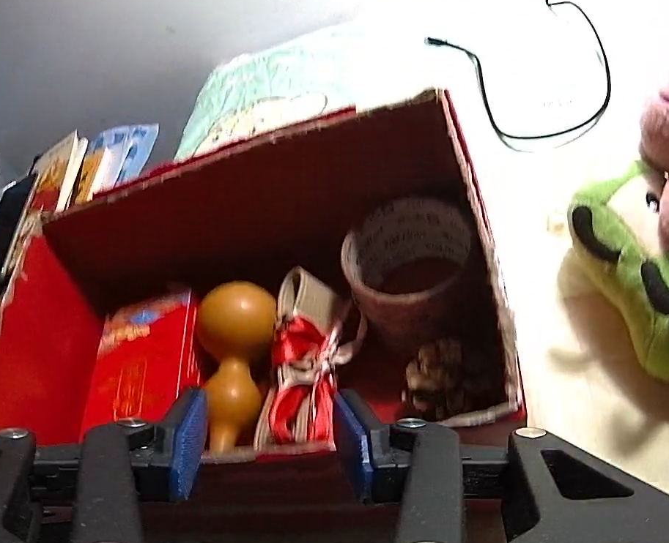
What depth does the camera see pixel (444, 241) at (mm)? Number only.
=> 359
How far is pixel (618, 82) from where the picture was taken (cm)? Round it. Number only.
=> 42
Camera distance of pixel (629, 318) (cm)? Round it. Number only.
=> 27
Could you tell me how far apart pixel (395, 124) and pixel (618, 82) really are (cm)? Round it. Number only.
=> 27
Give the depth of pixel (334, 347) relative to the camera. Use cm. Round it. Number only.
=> 33
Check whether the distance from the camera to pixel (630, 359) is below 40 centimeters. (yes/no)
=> yes
